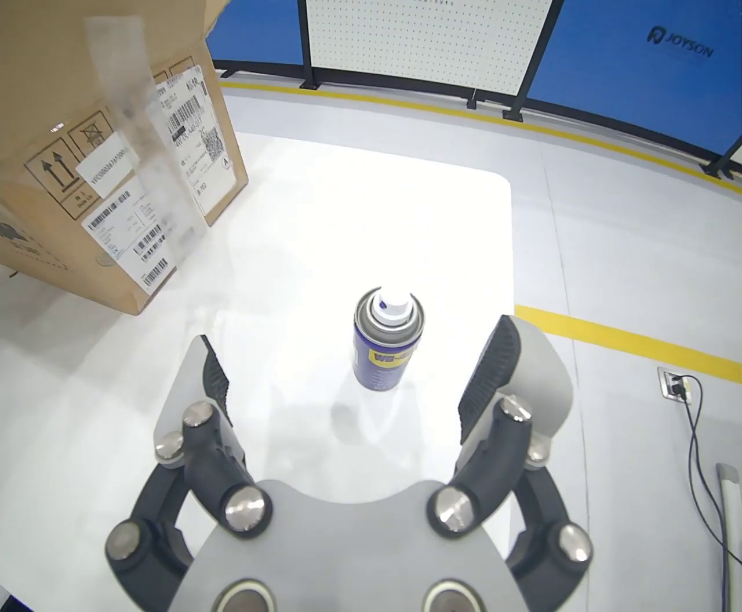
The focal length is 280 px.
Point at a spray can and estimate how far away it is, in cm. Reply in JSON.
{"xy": [388, 344], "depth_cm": 16.8}
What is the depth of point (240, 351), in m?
0.259
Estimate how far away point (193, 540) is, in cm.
19.0
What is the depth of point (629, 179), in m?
1.569
